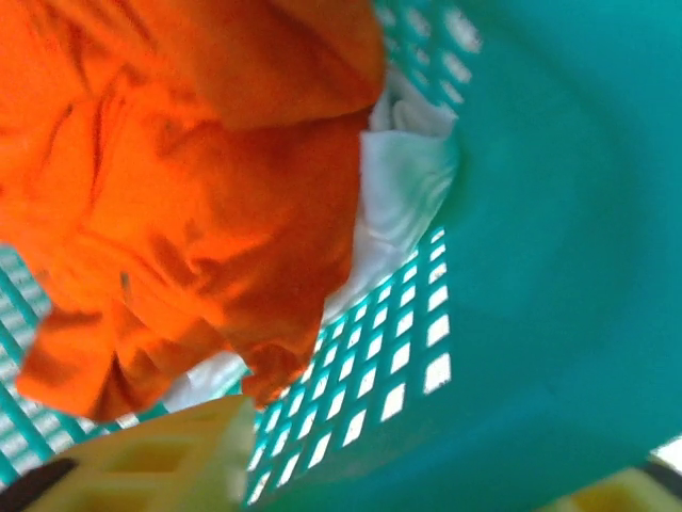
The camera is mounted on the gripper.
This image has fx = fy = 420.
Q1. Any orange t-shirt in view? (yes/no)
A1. yes

